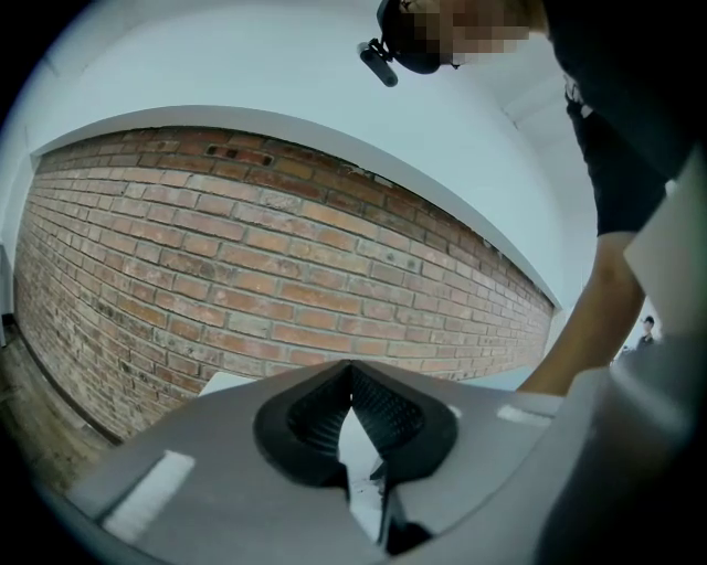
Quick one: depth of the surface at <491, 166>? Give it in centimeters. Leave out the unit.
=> 49.1
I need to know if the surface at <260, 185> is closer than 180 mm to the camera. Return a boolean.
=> false
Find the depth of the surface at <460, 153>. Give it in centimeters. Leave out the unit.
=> 42.4
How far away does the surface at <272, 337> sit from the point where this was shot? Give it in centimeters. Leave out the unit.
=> 39.2
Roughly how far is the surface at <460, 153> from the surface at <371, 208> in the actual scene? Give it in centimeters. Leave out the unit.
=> 37.8
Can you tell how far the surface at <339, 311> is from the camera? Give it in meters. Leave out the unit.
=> 0.446
